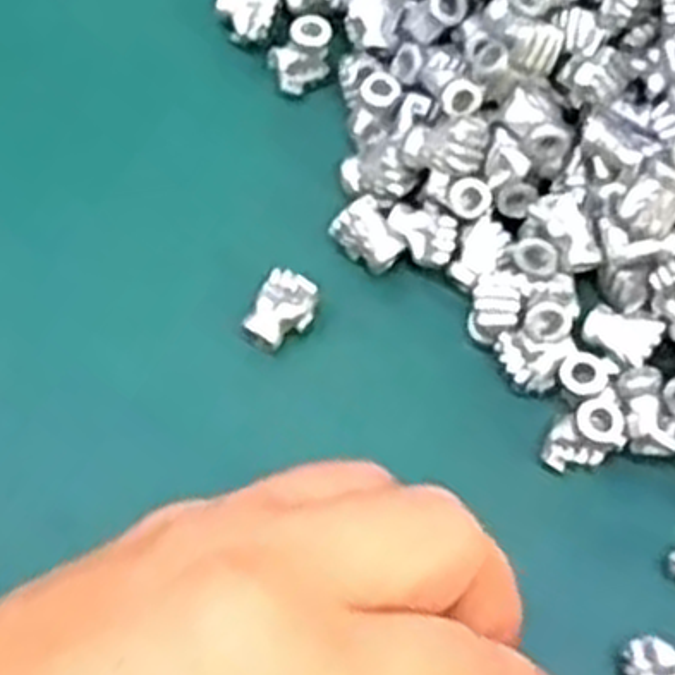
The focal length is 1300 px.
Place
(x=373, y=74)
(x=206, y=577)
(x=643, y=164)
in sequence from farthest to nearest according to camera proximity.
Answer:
1. (x=373, y=74)
2. (x=643, y=164)
3. (x=206, y=577)

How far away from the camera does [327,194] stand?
30.6cm

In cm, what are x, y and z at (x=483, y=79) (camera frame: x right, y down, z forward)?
(3.3, -5.9, 29.1)

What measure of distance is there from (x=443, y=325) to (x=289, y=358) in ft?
0.117

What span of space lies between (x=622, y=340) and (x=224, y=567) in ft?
0.373

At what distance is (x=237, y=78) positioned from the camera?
1.064 ft

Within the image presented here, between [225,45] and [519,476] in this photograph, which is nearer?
[519,476]

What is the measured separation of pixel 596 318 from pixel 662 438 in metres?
0.031

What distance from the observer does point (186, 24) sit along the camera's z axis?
1.081 ft

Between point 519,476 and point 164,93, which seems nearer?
point 519,476

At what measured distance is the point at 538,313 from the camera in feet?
0.921

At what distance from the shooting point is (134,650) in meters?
0.206

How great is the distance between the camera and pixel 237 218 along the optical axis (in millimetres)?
310

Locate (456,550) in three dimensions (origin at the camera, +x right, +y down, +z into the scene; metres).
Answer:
(0.021, 0.037, 0.234)

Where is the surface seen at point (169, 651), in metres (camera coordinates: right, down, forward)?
(-0.026, 0.047, 0.204)

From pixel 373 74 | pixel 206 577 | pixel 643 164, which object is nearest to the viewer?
pixel 206 577

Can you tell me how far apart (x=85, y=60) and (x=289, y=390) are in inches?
4.25

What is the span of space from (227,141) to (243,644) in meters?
0.151

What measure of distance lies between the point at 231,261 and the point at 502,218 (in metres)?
0.064

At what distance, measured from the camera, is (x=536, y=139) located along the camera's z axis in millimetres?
284

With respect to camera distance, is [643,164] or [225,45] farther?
[225,45]

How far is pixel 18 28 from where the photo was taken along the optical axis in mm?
333

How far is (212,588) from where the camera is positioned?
0.210 metres
